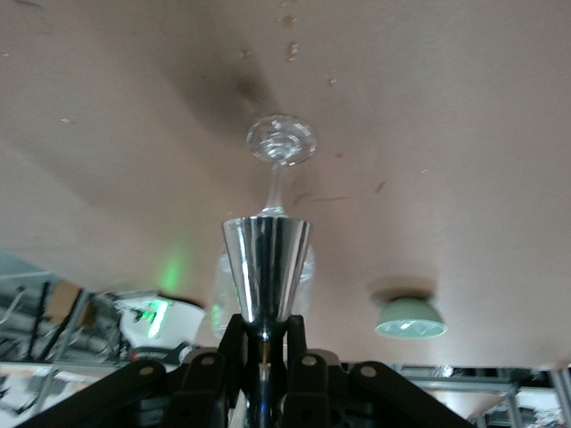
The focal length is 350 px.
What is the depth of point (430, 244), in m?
0.507
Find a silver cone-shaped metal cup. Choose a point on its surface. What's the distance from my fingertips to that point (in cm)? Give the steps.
Where the fingertips would meet: pixel (266, 348), depth ~ 16.4 cm
Silver cone-shaped metal cup: pixel (266, 247), depth ~ 14.0 cm
Forward = object depth - fingertip depth = 14.0 - 16.4 = -2.4 cm
Right of the fingertips ~ 0.1 cm
Down from the fingertips ~ -5.0 cm
Total distance = sqrt(forward**2 + right**2 + down**2) = sqrt((-2.4)**2 + 0.1**2 + (-5.0)**2) = 5.5 cm
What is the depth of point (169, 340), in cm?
78.8
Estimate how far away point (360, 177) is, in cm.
39.1
